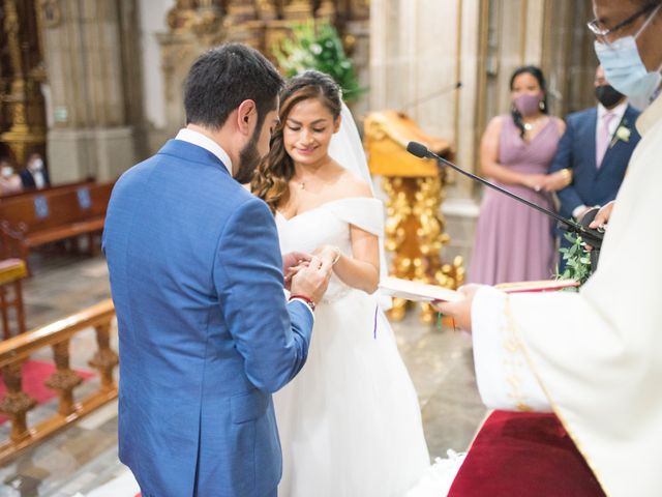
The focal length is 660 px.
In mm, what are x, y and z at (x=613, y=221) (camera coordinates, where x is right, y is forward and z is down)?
(576, 1345, -56)

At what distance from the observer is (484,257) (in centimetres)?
459

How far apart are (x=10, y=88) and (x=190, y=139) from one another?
1236 cm

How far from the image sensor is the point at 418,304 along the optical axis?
5.75 meters

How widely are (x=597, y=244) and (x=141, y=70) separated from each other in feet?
36.3

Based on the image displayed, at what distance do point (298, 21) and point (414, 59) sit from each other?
4379 mm

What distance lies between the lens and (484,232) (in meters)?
4.57

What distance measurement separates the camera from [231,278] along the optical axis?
1.50 metres

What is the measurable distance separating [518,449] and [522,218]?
2.79 metres

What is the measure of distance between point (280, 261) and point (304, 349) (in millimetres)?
246

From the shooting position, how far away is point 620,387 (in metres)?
1.29

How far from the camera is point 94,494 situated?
311 centimetres

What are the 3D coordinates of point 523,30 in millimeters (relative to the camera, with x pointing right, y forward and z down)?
(1522, 5211, -1717)

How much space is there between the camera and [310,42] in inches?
289

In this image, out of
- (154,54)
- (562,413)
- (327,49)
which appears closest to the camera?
(562,413)

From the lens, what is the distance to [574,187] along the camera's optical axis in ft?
13.5

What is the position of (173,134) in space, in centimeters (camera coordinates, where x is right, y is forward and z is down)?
(-274, 1148, -199)

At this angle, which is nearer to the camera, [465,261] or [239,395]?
[239,395]

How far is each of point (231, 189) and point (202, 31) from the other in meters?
9.69

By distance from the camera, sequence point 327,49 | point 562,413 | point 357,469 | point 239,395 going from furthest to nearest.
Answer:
point 327,49
point 357,469
point 239,395
point 562,413

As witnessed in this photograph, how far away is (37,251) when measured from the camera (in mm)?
9000

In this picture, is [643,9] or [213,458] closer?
[643,9]

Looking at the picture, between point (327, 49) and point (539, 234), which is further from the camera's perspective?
point (327, 49)
